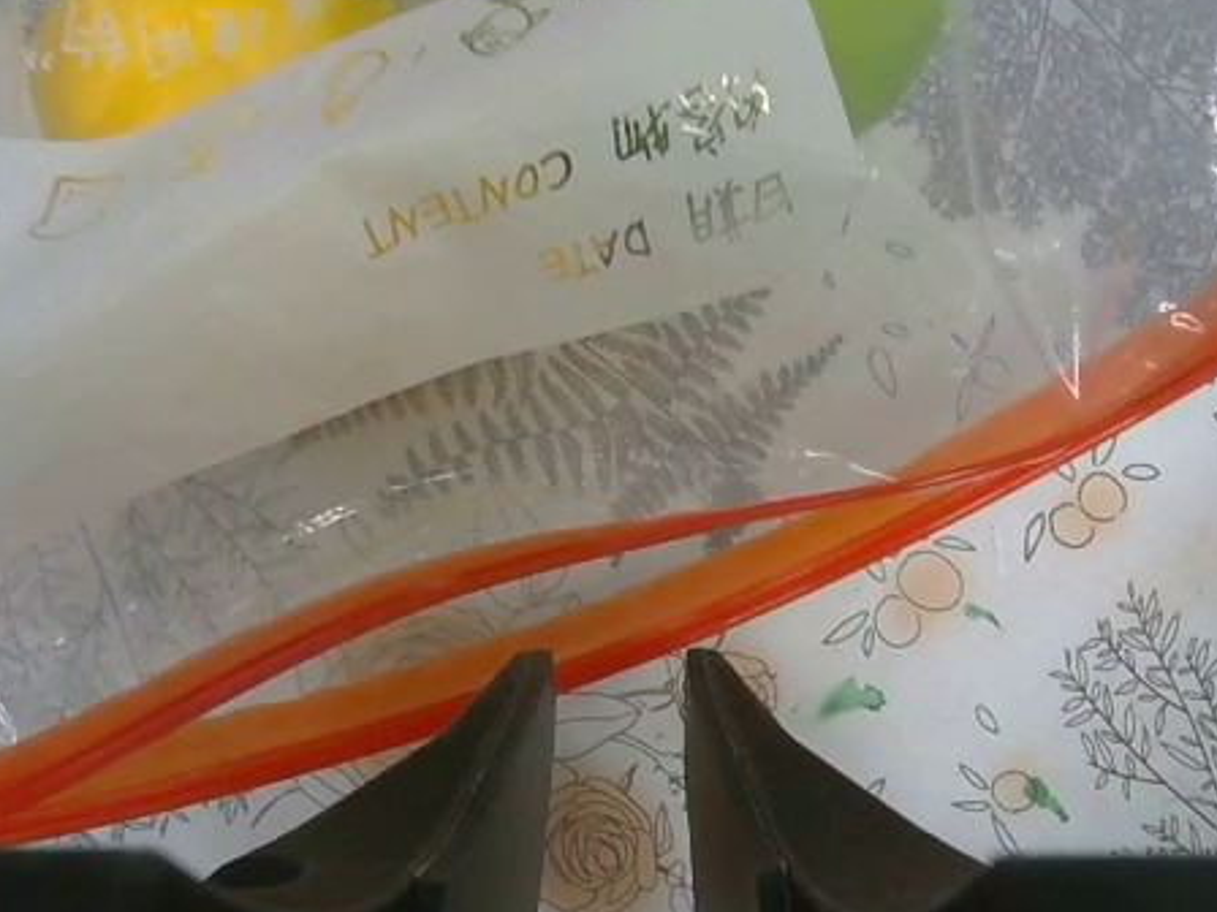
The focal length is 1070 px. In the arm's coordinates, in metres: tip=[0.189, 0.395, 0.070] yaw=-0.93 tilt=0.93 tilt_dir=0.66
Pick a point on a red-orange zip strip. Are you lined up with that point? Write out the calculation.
Red-orange zip strip: pixel (139, 753)
Where the gripper would land if it went straight down: (626, 658)
Error right in the picture ≈ -0.091 m
Error up in the picture ≈ -0.018 m
Picture right, in the arm's axes = (cos(yaw), sin(yaw)) = (cos(-0.93), sin(-0.93)) = (0.598, -0.802)
Picture up, in the arm's axes = (-sin(yaw), cos(yaw)) = (0.802, 0.598)
Move = error right × picture right + error up × picture up = -0.091 × (0.598, -0.802) + (-0.018) × (0.802, 0.598) = (-0.069, 0.062) m
New position = tip + move = (0.189, 0.395) + (-0.069, 0.062) = (0.120, 0.457) m
Distance to move = √((-0.069)² + 0.062²) = 0.093 m
Lined up (within 0.02 m)? 0.093 ≥ 0.02, so no
